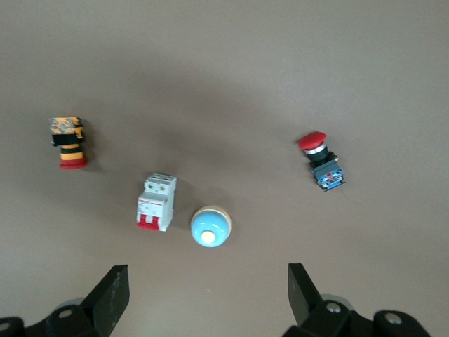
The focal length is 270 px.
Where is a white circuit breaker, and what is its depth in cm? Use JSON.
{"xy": [156, 200], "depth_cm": 37.2}
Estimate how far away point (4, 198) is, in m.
0.463
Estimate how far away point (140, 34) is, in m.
0.368
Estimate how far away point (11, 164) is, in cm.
44.3
